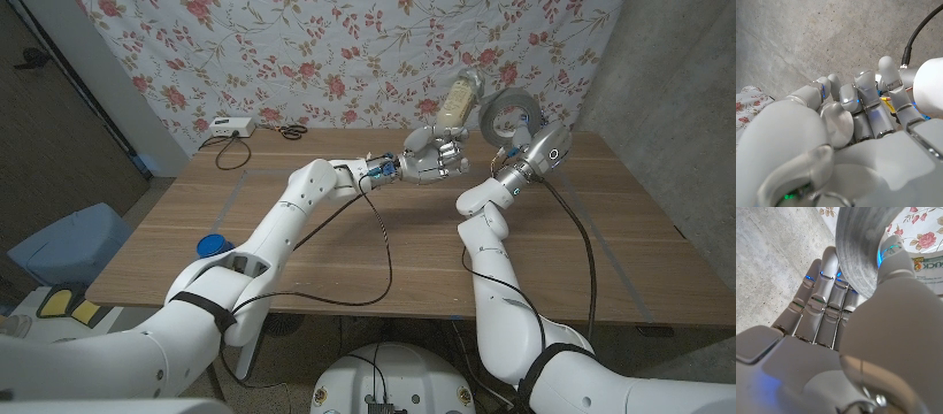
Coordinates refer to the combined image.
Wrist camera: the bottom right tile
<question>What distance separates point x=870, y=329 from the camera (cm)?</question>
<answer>Approximately 6 cm.</answer>
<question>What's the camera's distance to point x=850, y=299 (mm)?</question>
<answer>Approximately 132 mm.</answer>
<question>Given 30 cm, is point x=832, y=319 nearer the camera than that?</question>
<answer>Yes.</answer>
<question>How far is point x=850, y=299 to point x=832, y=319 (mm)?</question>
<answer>Approximately 28 mm.</answer>
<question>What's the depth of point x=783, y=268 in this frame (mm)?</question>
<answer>Approximately 467 mm.</answer>
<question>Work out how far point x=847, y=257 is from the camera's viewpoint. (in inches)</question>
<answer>Approximately 4 in.</answer>
